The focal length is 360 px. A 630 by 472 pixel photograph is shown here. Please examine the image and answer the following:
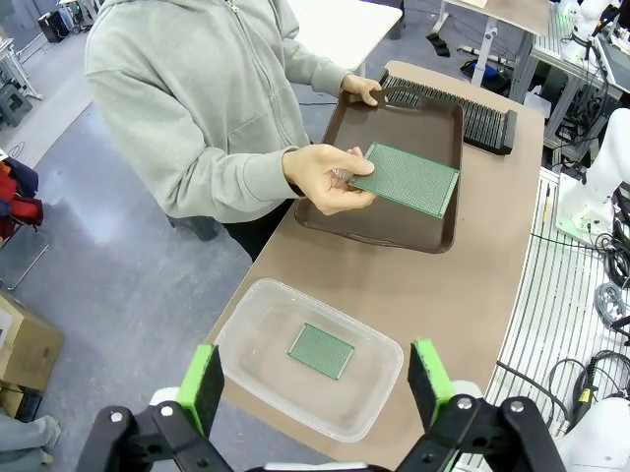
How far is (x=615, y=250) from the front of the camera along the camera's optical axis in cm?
86.8

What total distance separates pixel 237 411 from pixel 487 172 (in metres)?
1.390

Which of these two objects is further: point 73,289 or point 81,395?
point 73,289

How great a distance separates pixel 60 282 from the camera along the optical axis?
181.0 cm

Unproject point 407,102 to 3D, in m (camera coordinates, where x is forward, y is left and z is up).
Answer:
(0.775, -0.212, 0.320)

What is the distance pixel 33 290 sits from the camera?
179.3cm

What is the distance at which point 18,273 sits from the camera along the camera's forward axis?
185.8cm

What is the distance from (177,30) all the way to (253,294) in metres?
0.504

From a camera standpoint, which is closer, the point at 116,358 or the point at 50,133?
the point at 116,358

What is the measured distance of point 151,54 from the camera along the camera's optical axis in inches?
18.29

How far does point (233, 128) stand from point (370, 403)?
59.9 cm

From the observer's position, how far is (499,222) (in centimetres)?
82.6

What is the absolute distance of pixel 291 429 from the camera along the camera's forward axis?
2.109 feet

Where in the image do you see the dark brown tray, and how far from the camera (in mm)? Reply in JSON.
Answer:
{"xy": [394, 221], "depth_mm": 650}

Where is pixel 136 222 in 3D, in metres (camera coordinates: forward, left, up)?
(1.972, 1.100, 0.098)

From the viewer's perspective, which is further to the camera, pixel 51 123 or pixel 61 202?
pixel 51 123

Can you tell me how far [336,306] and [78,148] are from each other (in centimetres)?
269.5

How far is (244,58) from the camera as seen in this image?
582 mm
